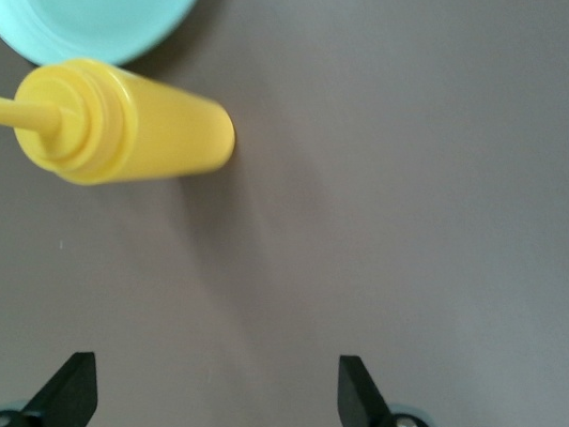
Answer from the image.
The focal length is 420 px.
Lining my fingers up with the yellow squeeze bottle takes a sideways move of 43 millimetres left.
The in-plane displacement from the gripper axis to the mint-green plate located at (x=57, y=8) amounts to 129 millimetres left and 194 millimetres up.
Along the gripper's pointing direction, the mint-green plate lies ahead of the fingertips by 165 millimetres.
